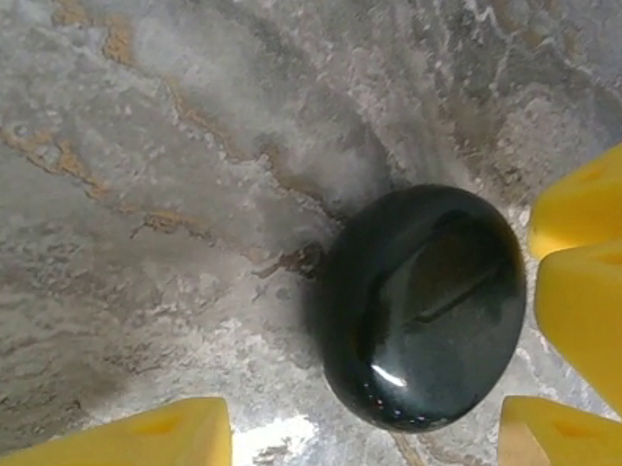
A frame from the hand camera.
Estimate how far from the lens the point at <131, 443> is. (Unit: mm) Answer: 78 millimeters.
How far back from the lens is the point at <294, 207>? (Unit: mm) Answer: 118 millimeters.
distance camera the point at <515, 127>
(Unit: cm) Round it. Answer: Approximately 15 centimeters.
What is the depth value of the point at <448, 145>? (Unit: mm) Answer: 138 millimeters or so.
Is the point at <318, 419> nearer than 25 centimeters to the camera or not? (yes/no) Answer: yes
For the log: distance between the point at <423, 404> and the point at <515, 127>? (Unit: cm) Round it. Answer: About 7 centimeters.
